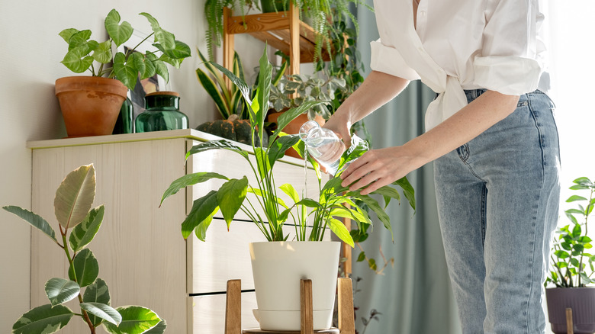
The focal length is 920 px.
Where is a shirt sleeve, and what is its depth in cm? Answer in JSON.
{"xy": [390, 62], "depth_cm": 239.2}
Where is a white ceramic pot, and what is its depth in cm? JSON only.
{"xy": [287, 278], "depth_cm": 216.3}
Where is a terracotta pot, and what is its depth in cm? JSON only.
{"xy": [90, 104], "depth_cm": 271.7}
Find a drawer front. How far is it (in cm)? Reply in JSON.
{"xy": [244, 168], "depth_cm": 282.1}
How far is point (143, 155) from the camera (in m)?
2.621
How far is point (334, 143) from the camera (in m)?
2.242
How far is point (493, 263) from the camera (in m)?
2.100
